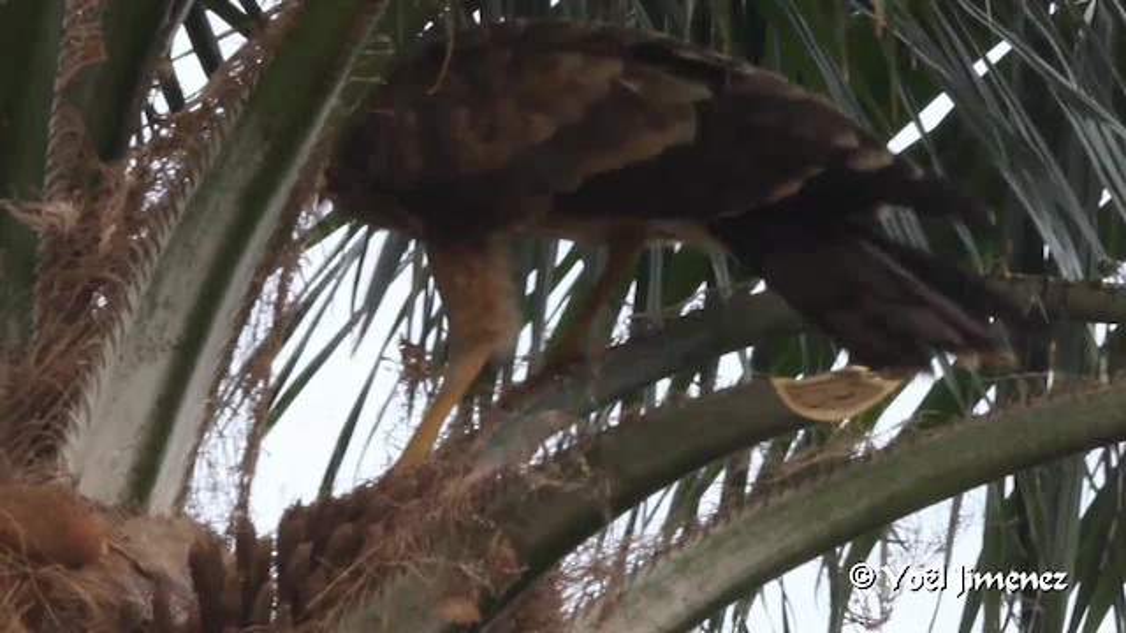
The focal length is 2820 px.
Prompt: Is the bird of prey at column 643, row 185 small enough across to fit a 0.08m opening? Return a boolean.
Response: false

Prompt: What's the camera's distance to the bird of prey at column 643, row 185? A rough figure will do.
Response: 1.7m

